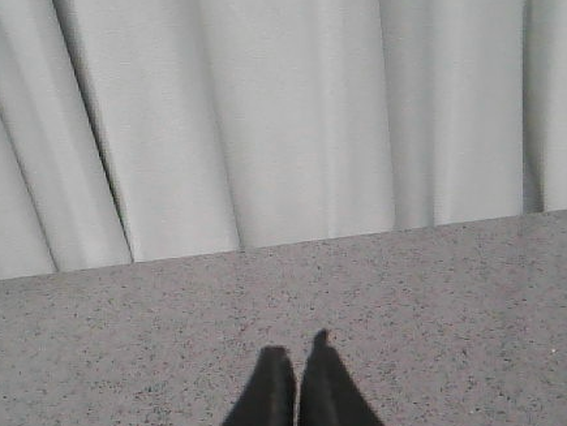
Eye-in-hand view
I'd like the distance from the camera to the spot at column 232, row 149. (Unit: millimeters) roughly 628 millimeters
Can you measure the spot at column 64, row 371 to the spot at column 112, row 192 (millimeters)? roughly 177 millimeters
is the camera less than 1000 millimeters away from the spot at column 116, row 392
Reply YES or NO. YES
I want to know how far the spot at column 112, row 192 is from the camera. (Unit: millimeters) roughly 608 millimeters
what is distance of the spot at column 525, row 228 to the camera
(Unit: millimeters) roughly 627 millimeters
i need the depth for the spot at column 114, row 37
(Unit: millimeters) roughly 529 millimeters
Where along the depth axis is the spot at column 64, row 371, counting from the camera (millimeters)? roughly 503 millimeters
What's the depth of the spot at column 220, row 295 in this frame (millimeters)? roughly 574 millimeters
